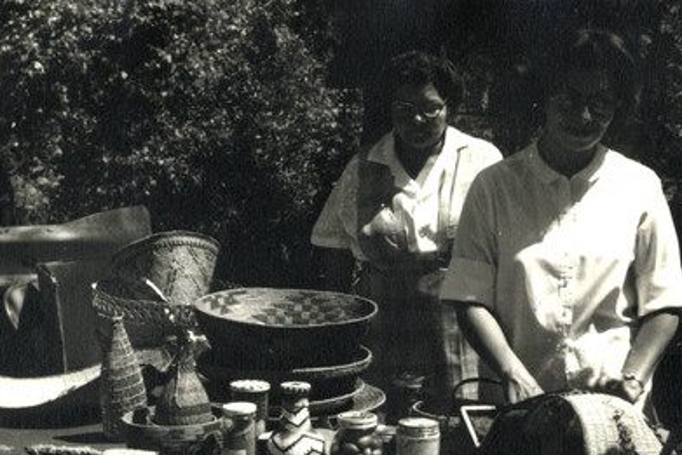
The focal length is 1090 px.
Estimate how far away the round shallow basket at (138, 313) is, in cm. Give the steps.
Edge pixels: (93, 309), (196, 322)
True size ≈ 34.8 cm
Apparent size = sqrt((196 - 93)^2 + (322 - 309)^2) = 104 px
Distance = focal length * true size / apparent size = 1090 * 34.8 / 104 = 364.7 cm
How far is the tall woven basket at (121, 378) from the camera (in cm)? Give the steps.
Edge pixels: (117, 315), (121, 440)
True size ≈ 36.4 cm
Apparent size = sqrt((121 - 117)^2 + (440 - 315)^2) = 125 px
Distance = focal length * true size / apparent size = 1090 * 36.4 / 125 = 317.4 cm
